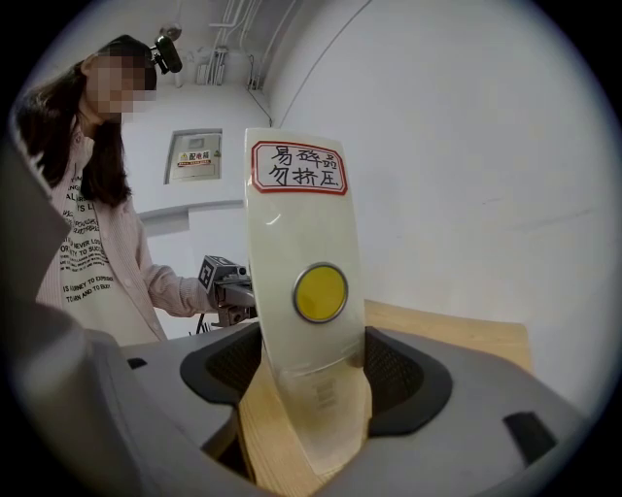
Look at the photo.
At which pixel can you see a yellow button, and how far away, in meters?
x=320, y=294, 0.087 m

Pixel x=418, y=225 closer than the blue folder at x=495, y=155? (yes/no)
no blue folder in view

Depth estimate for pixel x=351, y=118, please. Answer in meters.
0.501

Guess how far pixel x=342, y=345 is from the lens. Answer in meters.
0.088

